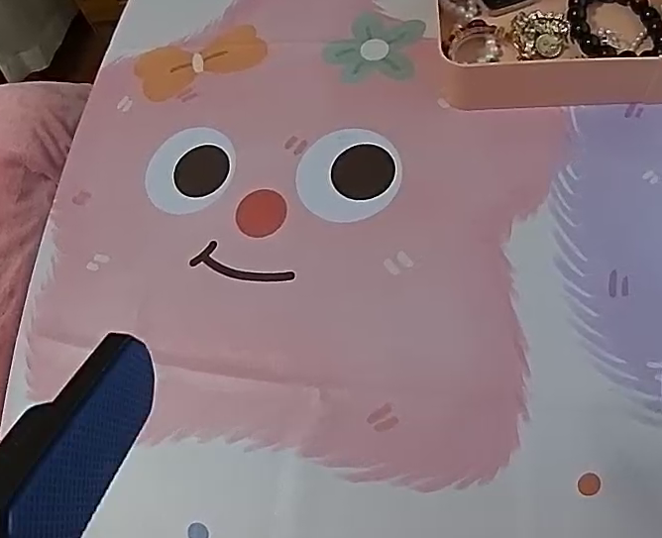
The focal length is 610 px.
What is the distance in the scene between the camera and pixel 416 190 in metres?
0.380

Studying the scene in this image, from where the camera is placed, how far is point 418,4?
44.1 cm

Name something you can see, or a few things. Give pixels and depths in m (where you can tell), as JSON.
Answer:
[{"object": "pink tray", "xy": [570, 77], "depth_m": 0.356}, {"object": "cartoon-printed table", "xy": [307, 488], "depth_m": 0.324}, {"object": "black bead bracelet", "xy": [619, 18]}]

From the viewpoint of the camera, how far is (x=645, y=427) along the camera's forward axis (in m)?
0.298

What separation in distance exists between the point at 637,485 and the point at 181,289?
0.964 feet

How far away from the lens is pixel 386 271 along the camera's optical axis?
363 mm

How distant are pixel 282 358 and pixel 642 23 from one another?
35.2cm

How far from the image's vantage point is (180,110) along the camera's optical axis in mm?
442

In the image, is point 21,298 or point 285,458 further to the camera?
point 21,298

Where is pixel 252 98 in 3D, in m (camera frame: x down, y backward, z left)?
(-0.123, -0.433, 0.059)

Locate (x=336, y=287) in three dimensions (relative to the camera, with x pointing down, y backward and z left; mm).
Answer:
(11, -366, -3)

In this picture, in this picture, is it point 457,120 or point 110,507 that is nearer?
point 110,507

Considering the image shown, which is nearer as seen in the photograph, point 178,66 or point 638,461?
point 638,461

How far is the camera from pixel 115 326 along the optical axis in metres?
0.383

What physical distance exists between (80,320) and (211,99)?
188 millimetres

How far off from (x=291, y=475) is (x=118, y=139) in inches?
10.94

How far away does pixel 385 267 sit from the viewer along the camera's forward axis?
0.364 m

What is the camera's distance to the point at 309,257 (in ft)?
1.235
